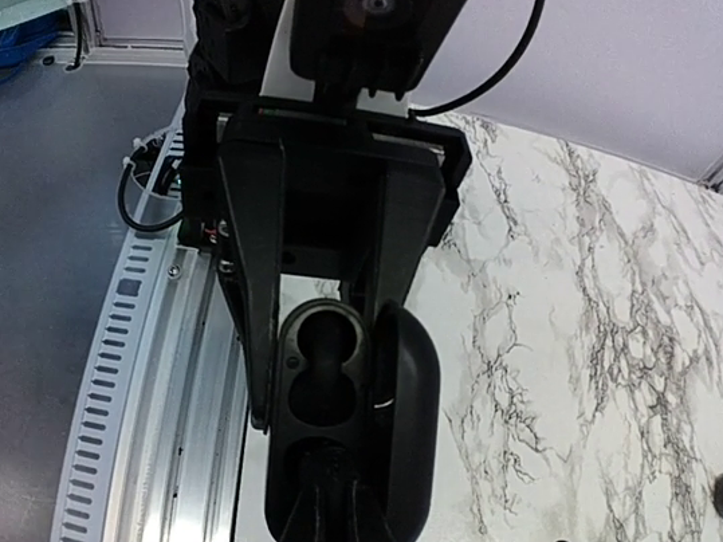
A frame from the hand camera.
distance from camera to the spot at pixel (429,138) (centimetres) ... 16
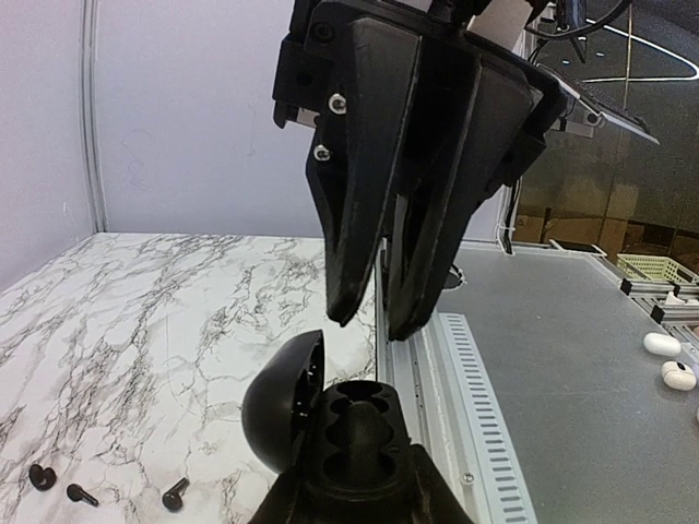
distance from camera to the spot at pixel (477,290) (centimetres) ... 59
